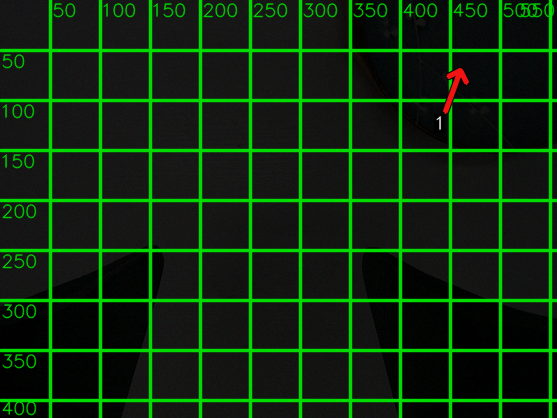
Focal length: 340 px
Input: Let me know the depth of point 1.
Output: about 26.9 cm
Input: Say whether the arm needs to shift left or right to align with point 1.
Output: right
